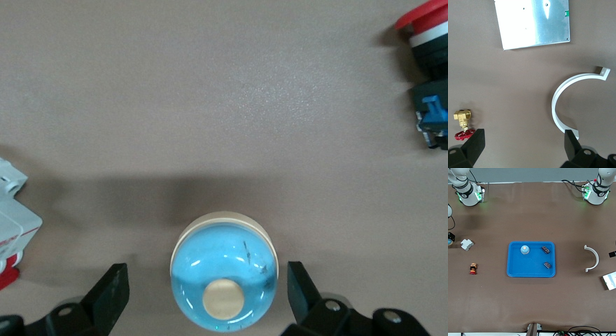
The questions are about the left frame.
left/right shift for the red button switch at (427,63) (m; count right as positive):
0.12
